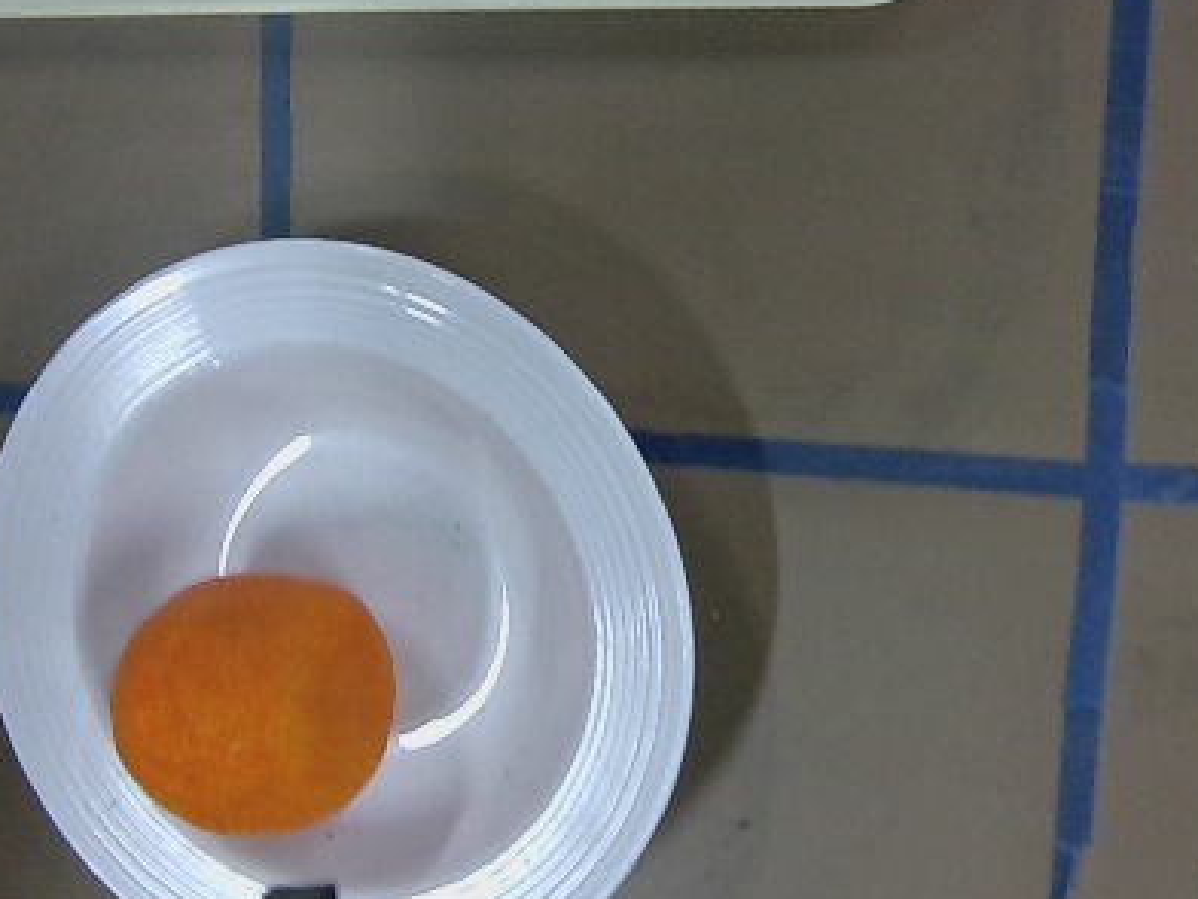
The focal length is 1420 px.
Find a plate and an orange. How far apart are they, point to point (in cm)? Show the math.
Plate: at (321, 409), depth ≈ 41.9 cm
Orange: at (251, 684), depth ≈ 37.9 cm
Difference in the image plane ≈ 7.4 cm
Depth difference = 41.9 - 37.9 = 4.0 cm
Straight-line distance = √(difference in the image plane² + depth difference²) = √(7.4² + 4.0²) = 8.4 cm
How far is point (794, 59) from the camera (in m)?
0.387
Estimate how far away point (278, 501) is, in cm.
43.5
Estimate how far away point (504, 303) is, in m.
0.417
